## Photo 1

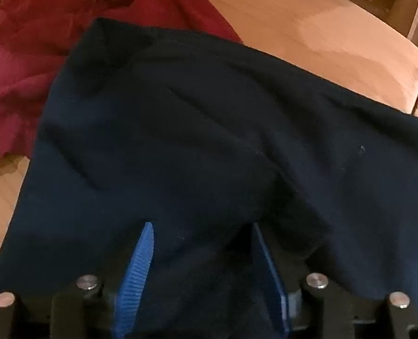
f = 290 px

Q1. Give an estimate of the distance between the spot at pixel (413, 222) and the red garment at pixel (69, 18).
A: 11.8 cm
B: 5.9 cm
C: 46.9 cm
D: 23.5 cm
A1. D: 23.5 cm

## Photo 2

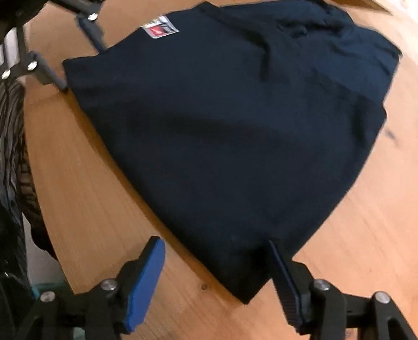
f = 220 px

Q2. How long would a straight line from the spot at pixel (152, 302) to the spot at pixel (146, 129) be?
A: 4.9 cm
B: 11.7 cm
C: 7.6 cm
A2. B: 11.7 cm

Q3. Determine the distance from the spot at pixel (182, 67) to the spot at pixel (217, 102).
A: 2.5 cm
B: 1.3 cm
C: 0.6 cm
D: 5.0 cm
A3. D: 5.0 cm

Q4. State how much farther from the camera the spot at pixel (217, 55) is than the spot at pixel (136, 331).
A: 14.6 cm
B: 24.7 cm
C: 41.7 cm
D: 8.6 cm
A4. D: 8.6 cm

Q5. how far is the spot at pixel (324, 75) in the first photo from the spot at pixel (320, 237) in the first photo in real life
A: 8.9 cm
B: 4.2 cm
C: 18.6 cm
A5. A: 8.9 cm

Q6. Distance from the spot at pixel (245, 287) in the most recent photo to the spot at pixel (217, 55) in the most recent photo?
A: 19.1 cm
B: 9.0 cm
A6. A: 19.1 cm

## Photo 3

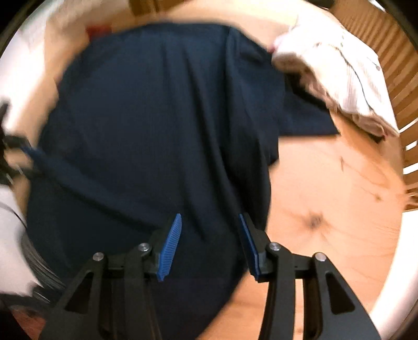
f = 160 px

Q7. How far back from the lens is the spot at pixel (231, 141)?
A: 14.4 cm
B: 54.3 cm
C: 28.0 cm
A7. A: 14.4 cm

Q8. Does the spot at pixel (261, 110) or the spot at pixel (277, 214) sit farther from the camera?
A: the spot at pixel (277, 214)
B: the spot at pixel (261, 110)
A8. B: the spot at pixel (261, 110)

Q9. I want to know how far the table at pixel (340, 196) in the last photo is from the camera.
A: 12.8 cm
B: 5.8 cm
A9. A: 12.8 cm

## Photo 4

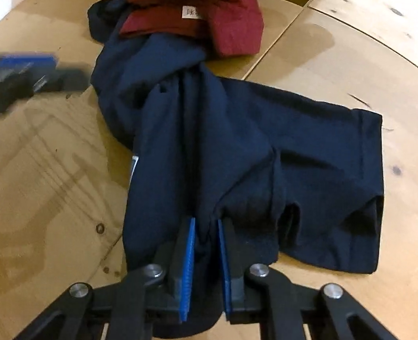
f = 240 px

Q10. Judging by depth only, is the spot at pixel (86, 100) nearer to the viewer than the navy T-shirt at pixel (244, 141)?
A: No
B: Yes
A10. A: No

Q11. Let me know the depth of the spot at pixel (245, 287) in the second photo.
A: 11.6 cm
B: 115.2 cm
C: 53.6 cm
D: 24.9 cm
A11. A: 11.6 cm

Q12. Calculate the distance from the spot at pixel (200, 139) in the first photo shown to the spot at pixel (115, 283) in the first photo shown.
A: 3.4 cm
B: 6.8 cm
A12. B: 6.8 cm

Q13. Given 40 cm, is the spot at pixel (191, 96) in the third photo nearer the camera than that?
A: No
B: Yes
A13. B: Yes

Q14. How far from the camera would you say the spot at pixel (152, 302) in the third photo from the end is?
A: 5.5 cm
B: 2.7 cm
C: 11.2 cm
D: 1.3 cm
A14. C: 11.2 cm

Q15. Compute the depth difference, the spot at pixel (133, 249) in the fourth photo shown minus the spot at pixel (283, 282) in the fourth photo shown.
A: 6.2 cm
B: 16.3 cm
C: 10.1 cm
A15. A: 6.2 cm

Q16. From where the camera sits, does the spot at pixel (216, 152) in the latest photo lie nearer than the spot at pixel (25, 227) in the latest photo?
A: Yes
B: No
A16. A: Yes

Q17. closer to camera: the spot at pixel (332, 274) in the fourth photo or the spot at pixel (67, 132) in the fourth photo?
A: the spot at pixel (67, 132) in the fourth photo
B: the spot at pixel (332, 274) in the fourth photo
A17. B: the spot at pixel (332, 274) in the fourth photo

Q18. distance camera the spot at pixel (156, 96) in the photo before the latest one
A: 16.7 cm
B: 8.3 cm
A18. A: 16.7 cm

